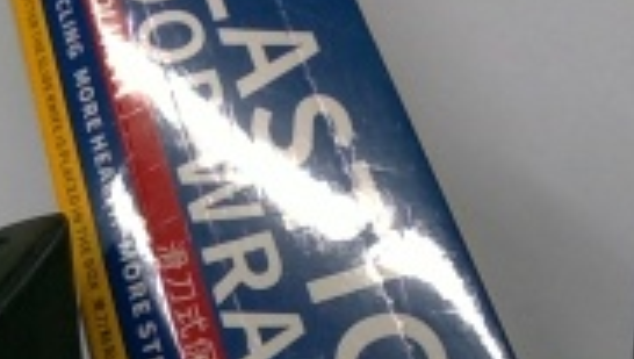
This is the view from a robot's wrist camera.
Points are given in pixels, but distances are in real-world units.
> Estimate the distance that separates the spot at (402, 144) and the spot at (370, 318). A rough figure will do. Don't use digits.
Twenty-six millimetres
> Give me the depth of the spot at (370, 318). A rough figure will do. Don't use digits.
One hundred millimetres
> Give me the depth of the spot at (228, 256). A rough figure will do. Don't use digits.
One hundred two millimetres
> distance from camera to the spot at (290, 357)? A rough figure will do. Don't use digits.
Ninety-seven millimetres
